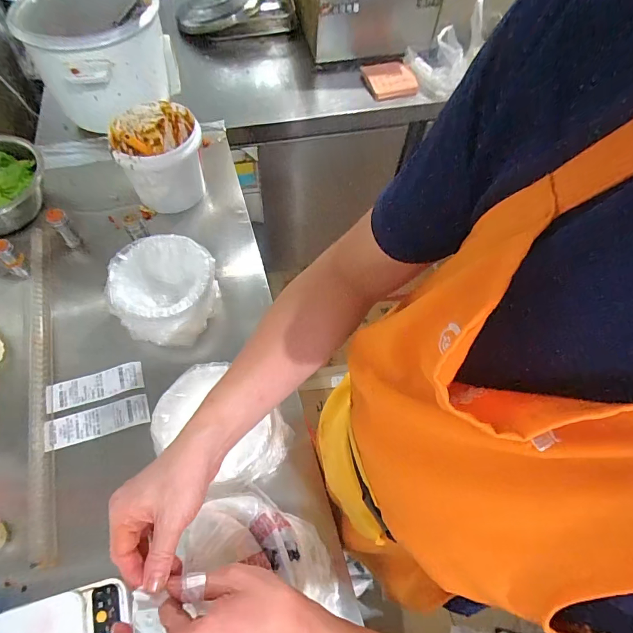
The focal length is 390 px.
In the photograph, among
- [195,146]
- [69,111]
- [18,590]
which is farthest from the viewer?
[69,111]

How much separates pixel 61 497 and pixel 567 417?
721mm

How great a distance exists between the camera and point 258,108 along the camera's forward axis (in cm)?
154.4

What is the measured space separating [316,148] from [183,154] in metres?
0.51

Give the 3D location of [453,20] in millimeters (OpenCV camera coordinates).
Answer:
(359, -791, 1175)

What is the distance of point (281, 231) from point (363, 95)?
0.47 meters

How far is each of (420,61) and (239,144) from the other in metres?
0.55

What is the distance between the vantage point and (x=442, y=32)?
1.16 metres

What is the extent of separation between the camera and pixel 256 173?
3.961 ft

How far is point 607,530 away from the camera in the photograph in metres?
0.20

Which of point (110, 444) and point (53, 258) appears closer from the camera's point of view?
point (110, 444)

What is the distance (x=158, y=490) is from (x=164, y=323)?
0.40 metres

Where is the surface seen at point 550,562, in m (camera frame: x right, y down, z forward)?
(0.133, 0.142, 0.229)

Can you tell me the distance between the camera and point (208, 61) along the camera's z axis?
1.24 meters

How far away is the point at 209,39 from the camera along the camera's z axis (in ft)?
4.03

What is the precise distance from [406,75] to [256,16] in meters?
0.48

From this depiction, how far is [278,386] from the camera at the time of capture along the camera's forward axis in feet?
1.29

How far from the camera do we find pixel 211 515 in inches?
18.24

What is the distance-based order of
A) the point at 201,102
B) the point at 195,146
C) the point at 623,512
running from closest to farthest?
the point at 623,512 < the point at 195,146 < the point at 201,102

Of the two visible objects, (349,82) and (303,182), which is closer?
(349,82)

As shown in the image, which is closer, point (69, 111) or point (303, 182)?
point (69, 111)

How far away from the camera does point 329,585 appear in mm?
540

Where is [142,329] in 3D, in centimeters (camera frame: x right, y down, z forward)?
(-31.8, 2.6, 68.5)
